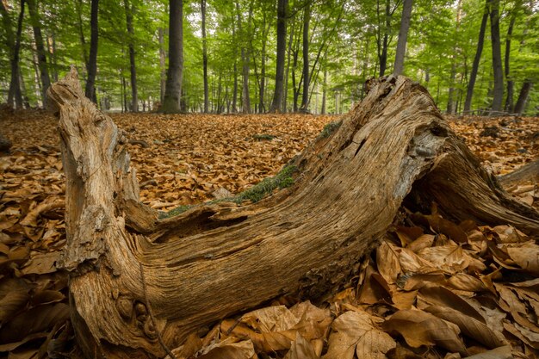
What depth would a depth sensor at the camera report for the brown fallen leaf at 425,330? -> 278 mm
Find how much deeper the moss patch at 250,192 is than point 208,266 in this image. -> 145 mm
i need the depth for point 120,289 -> 288 mm
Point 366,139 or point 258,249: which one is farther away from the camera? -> point 366,139
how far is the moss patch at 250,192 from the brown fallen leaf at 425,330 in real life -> 281 mm
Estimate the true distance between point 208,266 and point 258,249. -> 56 mm
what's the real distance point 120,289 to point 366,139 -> 349 mm
